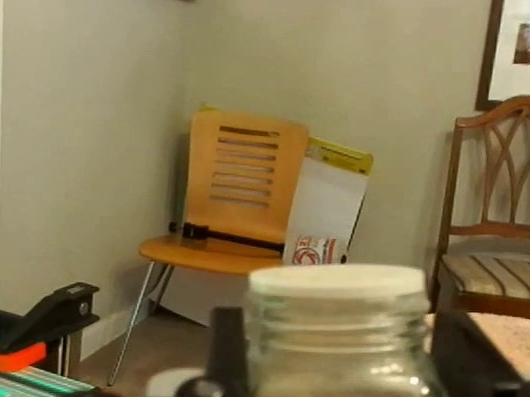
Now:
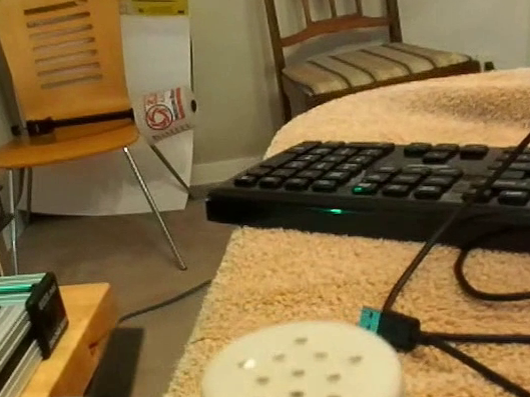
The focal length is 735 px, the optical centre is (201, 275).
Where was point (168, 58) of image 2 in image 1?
[335, 209]
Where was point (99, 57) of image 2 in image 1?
[272, 188]
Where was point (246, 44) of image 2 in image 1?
[415, 220]
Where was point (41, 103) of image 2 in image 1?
[204, 211]
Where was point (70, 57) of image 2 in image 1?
[246, 179]
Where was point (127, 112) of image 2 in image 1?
[279, 246]
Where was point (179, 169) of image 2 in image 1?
hidden
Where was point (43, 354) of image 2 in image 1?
out of view
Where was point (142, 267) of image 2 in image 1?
hidden
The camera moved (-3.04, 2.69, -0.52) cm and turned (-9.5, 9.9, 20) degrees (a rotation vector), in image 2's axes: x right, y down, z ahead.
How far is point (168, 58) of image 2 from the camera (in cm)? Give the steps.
Same point in image 1: (335, 209)
Lens distortion: small
Without the rotation = (335, 209) rotated by (9.5, -9.9, -20) degrees = (159, 66)
Parallax in x = 159 − 168 = -9 px, too small to triangulate
Estimated depth ≈ 233.0 cm
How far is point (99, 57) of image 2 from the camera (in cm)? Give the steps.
Same point in image 1: (272, 188)
Lens distortion: small
Without the rotation = (272, 188) rotated by (9.5, -9.9, -20) degrees = (90, 65)
Parallax in x = 90 − 99 = -9 px, too small to triangulate
Estimated depth ≈ 235.9 cm
